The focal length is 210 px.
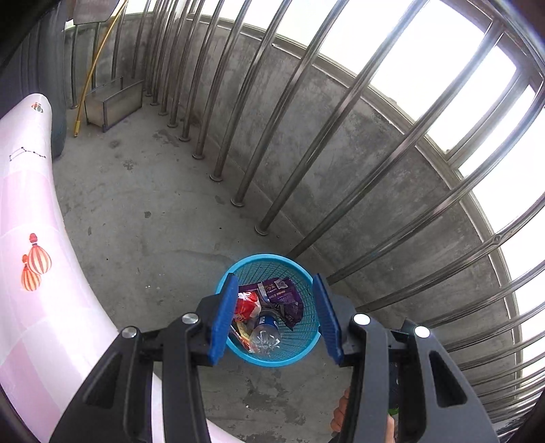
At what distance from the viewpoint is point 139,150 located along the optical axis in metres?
0.771

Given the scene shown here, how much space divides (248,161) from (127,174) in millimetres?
533

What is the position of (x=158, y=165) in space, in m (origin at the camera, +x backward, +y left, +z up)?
(-0.771, 0.487, 0.269)

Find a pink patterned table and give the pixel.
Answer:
(31, 273)

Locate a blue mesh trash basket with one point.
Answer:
(304,350)

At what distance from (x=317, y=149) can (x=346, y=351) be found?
0.501 m

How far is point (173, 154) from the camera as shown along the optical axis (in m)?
0.834

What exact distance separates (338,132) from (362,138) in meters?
0.076

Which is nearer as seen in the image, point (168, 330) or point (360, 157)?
point (168, 330)

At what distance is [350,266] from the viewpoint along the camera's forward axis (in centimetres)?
58.1

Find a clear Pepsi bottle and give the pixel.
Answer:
(264, 332)

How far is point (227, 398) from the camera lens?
17.61 inches

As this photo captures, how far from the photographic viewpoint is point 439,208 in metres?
0.345

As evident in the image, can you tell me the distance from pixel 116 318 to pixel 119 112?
3.304 feet

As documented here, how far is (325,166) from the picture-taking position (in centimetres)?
64.8

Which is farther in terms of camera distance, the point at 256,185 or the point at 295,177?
the point at 256,185

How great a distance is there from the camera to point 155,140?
83.5 cm

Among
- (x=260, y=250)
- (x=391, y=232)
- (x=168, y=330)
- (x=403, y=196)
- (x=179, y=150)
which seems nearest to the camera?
(x=168, y=330)

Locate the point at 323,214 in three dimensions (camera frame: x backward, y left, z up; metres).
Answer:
(-0.751, -0.188, 0.051)

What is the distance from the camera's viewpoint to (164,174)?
2.491 feet
